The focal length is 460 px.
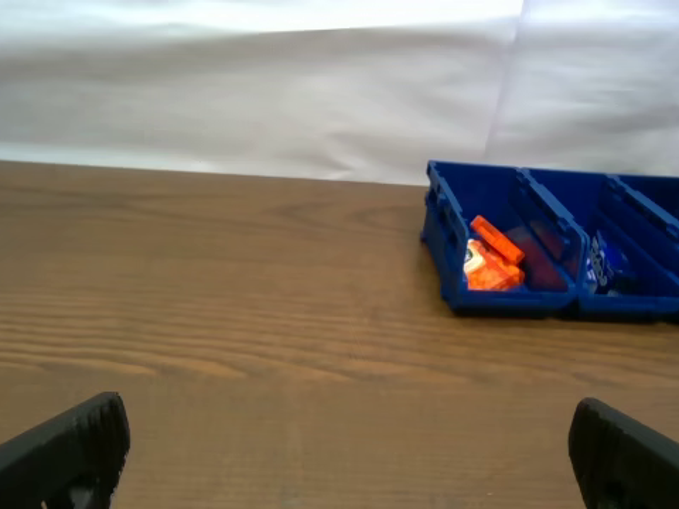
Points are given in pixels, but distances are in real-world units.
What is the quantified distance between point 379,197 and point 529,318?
10.17 inches

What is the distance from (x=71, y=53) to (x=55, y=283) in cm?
30.1

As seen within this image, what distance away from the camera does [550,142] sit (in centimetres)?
58.0

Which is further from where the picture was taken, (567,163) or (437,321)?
(567,163)

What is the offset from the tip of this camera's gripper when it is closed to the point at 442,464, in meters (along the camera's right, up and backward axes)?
(0.061, -0.090, -0.176)

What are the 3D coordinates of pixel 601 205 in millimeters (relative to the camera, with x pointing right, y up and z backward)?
(279, 52, -485)

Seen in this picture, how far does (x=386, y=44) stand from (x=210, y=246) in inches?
11.82

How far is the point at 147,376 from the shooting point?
1.023 feet

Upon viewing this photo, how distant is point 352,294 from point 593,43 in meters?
0.41

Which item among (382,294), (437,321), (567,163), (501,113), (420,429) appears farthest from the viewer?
(567,163)

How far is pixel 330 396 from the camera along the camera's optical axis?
1.019ft

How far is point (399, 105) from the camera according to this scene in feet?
1.82

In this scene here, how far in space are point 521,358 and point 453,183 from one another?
0.20m

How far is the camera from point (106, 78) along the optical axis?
543 mm

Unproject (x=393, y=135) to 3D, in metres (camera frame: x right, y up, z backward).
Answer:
(0.069, 0.150, -0.576)

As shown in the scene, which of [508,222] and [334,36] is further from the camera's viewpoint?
[334,36]

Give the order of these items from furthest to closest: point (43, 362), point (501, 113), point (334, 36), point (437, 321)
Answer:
point (501, 113) → point (334, 36) → point (437, 321) → point (43, 362)

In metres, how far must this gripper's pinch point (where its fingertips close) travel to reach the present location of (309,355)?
0.25

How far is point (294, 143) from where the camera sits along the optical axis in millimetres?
583

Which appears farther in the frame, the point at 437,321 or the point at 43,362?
the point at 437,321

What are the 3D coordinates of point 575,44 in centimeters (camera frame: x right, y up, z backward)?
(26.8, 23.9, -51.7)

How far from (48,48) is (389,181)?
43.6 centimetres

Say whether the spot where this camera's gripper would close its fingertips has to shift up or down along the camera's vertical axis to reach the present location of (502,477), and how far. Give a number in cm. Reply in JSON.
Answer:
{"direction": "down", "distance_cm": 9.5}

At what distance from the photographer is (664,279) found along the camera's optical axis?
1.293 ft

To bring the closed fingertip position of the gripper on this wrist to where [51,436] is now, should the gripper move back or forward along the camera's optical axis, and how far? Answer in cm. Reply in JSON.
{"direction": "back", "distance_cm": 1.8}

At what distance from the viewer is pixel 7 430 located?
26.8 centimetres

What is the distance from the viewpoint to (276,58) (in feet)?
1.74
